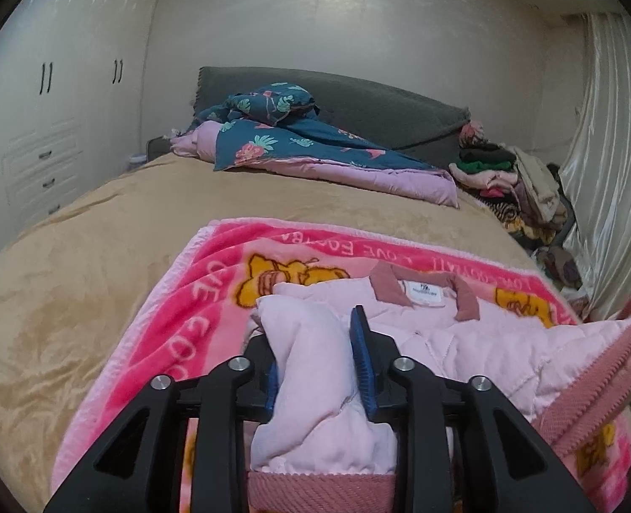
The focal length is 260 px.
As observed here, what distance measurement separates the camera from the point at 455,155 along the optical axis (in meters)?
1.710

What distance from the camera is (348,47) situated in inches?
60.37

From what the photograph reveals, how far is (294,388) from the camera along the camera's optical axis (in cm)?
7.2

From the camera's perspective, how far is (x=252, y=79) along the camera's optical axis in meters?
1.554

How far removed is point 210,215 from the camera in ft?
2.331

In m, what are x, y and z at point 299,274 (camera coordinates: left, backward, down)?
(0.032, -0.500, 0.034)

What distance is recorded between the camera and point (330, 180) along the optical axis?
1121 mm

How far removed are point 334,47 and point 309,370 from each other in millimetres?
2222

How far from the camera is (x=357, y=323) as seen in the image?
100 mm

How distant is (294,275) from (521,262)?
85.0 cm

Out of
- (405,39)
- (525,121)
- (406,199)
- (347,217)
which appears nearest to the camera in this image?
(347,217)

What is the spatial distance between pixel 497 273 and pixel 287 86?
1412mm

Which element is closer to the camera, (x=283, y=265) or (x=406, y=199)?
(x=283, y=265)

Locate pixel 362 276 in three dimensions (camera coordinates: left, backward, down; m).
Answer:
(-0.095, -0.522, 0.041)

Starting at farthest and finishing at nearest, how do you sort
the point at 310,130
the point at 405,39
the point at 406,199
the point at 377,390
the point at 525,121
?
the point at 525,121, the point at 405,39, the point at 310,130, the point at 406,199, the point at 377,390

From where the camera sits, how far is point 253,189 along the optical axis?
3.069ft

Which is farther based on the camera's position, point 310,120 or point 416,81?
point 416,81

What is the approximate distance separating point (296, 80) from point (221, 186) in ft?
4.035

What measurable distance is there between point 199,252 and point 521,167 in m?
1.947

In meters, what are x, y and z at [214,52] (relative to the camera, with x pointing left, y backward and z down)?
(0.861, -1.552, -1.706)

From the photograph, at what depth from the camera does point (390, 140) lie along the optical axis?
1702mm

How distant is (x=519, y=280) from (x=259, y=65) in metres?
2.184
